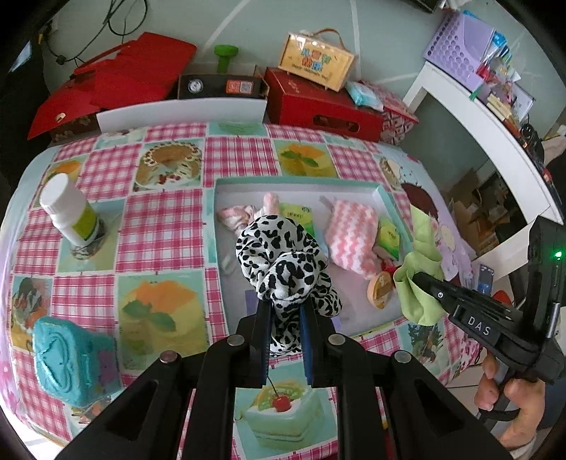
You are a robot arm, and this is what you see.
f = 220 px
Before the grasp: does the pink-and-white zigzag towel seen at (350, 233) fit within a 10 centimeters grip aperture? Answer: Yes
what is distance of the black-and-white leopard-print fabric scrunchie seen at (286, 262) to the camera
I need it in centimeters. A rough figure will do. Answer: 10 centimeters
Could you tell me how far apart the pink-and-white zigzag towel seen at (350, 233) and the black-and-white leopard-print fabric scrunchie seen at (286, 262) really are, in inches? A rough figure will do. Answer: 7 inches
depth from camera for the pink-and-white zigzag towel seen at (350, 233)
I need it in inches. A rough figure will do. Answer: 11 inches
